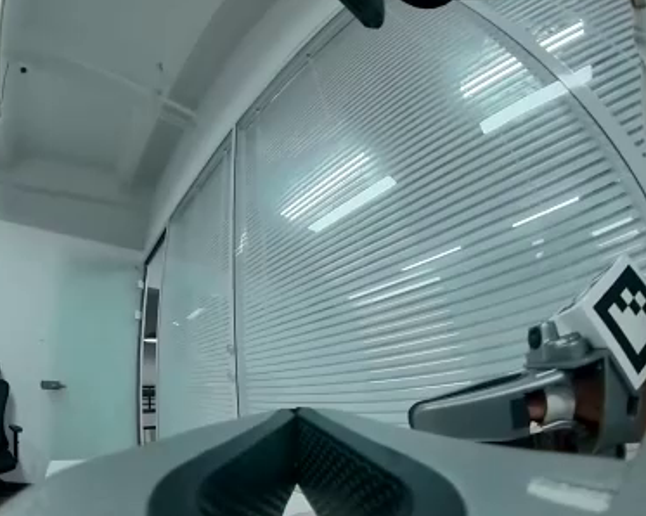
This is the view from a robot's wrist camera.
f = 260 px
**Question:** Estimate, in the real 3D scene, the distance from the spot at pixel (158, 399) to the spot at pixel (352, 132). Use m. Leave out the unit.
**Answer:** 1.83

**Question:** Estimate, in the real 3D scene, the distance from the spot at pixel (149, 348) to the spot at pixel (151, 68). Use m. Leave out the unit.
**Answer:** 2.71

**Question:** Estimate, in the real 3D scene, the distance from the spot at pixel (291, 245) to the spot at pixel (283, 199). Use m. Leave out the unit.
**Answer:** 0.20

